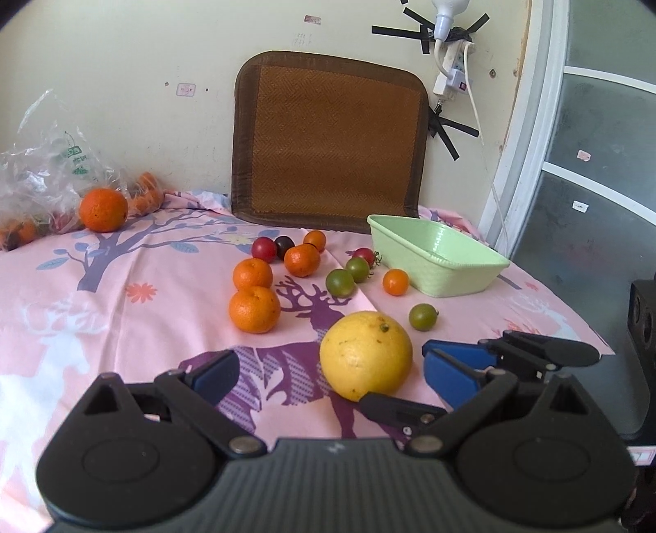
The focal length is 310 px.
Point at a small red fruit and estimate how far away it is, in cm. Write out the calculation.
Location: (263, 249)
Endpoints: (252, 244), (276, 253)
Span in pixels = sqrt((276 - 252)^2 + (253 - 244)^2) = 26 px
Physical span: about 3.0 cm
Depth = focal length * physical span / span in pixels = 310 * 3.0 / 26 = 35.8 cm
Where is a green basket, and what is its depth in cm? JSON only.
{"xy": [443, 261], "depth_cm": 31.5}
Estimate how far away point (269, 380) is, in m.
0.199
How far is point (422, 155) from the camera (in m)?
0.596
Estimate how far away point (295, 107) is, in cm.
47.9
